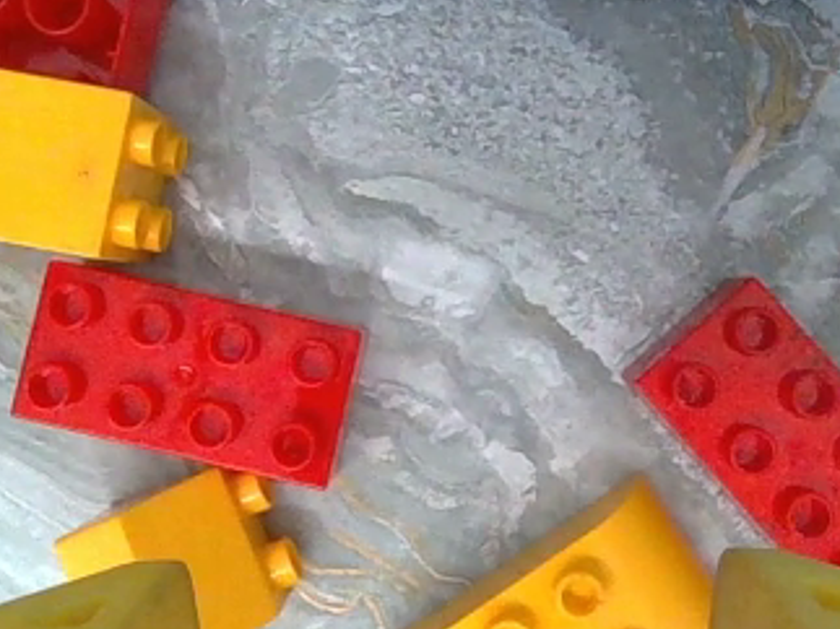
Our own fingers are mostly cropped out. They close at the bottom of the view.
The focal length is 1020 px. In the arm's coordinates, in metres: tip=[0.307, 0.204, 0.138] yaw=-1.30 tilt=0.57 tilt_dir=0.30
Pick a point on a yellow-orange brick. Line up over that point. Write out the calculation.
Yellow-orange brick: at (589, 622)
Spot straight below the gripper: (464, 463)
Error right in the picture: about 0.023 m
Error up in the picture: about -0.028 m
Picture right, in the arm's axes = (cos(yaw), sin(yaw)) = (cos(-1.30), sin(-1.30)) = (0.267, -0.964)
Picture up, in the arm's axes = (-sin(yaw), cos(yaw)) = (0.964, 0.267)
Move = error right * picture right + error up * picture up = 0.023 * (0.267, -0.964) + (-0.028) * (0.964, 0.267) = (-0.021, -0.030) m
Goal = tip + move = (0.307, 0.204) + (-0.021, -0.030) = (0.286, 0.174) m
Length of the move = sqrt((-0.021)^2 + (-0.030)^2) = 0.037 m
Lined up to begin with (within 0.02 m)? 0.037 >= 0.02, so no
